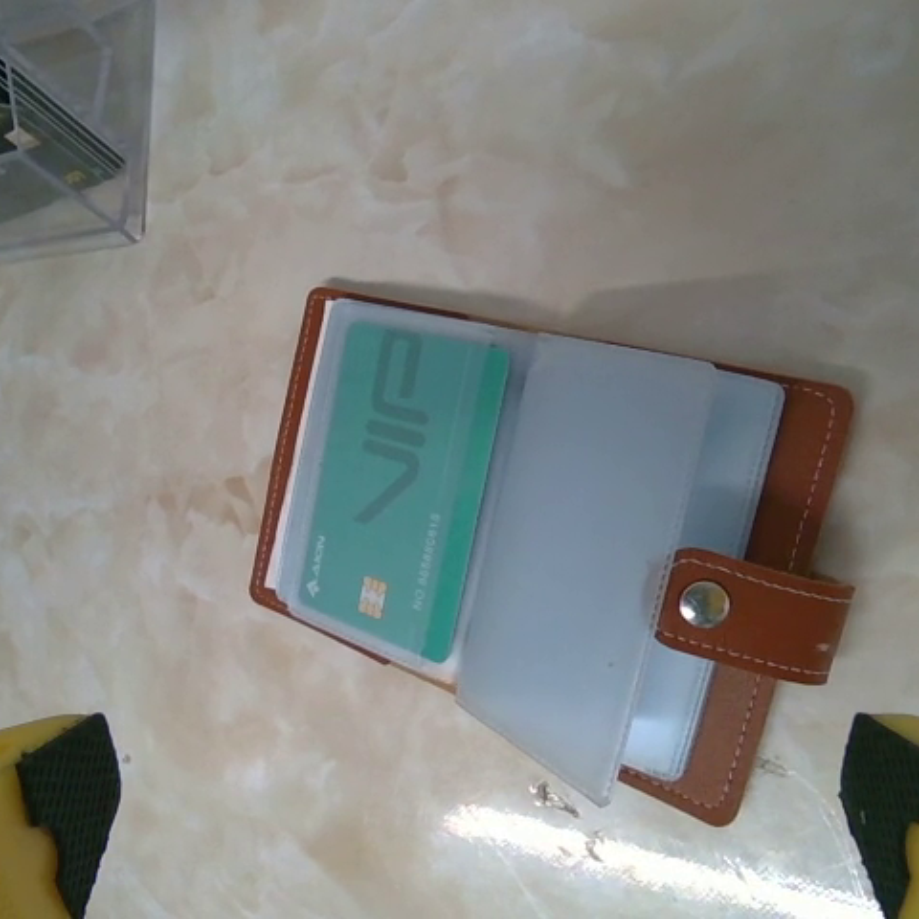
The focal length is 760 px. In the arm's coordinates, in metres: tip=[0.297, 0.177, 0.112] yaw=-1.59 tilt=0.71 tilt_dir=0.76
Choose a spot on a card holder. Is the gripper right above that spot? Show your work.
Card holder: pixel (573, 699)
Spot straight below the gripper: (659, 650)
Gap right in the picture: about -0.024 m
Gap up in the picture: about -0.015 m
Picture right, in the arm's axes = (cos(yaw), sin(yaw)) = (cos(-1.59), sin(-1.59)) = (-0.019, -1.000)
Picture up, in the arm's axes = (-sin(yaw), cos(yaw)) = (1.000, -0.019)
Move = gap right * picture right + gap up * picture up = -0.024 * (-0.019, -1.000) + (-0.015) * (1.000, -0.019) = (-0.015, 0.024) m
Goal = tip + move = (0.297, 0.177) + (-0.015, 0.024) = (0.282, 0.201) m
Length of the move = sqrt((-0.015)^2 + 0.024^2) = 0.028 m
Lined up (within 0.02 m)? 0.028 >= 0.02, so no
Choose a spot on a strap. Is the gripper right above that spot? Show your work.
Strap: pixel (764, 621)
Spot straight below the gripper: (659, 650)
Gap right in the picture: about 0.020 m
Gap up in the picture: about 0.006 m
Picture right, in the arm's axes = (cos(yaw), sin(yaw)) = (cos(-1.59), sin(-1.59)) = (-0.019, -1.000)
Picture up, in the arm's axes = (-sin(yaw), cos(yaw)) = (1.000, -0.019)
Move = gap right * picture right + gap up * picture up = 0.020 * (-0.019, -1.000) + 0.006 * (1.000, -0.019) = (0.006, -0.020) m
Goal = tip + move = (0.297, 0.177) + (0.006, -0.020) = (0.303, 0.157) m
Length of the move = sqrt(0.006^2 + (-0.020)^2) = 0.021 m
Lined up (within 0.02 m)? 0.021 >= 0.02, so no
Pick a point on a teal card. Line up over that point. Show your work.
Teal card: pixel (420, 397)
Spot straight below the gripper: (659, 650)
Gap right in the picture: about -0.070 m
Gap up in the picture: about 0.059 m
Picture right, in the arm's axes = (cos(yaw), sin(yaw)) = (cos(-1.59), sin(-1.59)) = (-0.019, -1.000)
Picture up, in the arm's axes = (-sin(yaw), cos(yaw)) = (1.000, -0.019)
Move = gap right * picture right + gap up * picture up = -0.070 * (-0.019, -1.000) + 0.059 * (1.000, -0.019) = (0.060, 0.069) m
Goal = tip + move = (0.297, 0.177) + (0.060, 0.069) = (0.357, 0.246) m
Length of the move = sqrt(0.060^2 + 0.069^2) = 0.091 m
Lined up already (within 0.02 m)? 0.091 >= 0.02, so no
